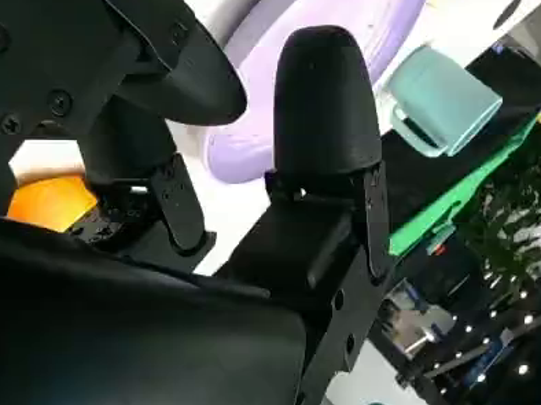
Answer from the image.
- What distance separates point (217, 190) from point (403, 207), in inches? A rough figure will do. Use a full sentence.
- The real-world distance between point (217, 190) and point (403, 207) is approximately 24 in.
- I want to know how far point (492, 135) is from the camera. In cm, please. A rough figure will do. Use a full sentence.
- Looking through the camera, point (492, 135) is about 107 cm away.
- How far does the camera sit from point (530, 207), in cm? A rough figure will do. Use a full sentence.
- The distance between the lens and point (530, 207) is 411 cm.
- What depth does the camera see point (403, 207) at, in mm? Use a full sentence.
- Point (403, 207) appears at a camera distance of 967 mm.
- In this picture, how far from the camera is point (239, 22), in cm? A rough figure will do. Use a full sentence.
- Point (239, 22) has a depth from the camera of 27 cm.
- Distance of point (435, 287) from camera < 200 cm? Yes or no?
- no
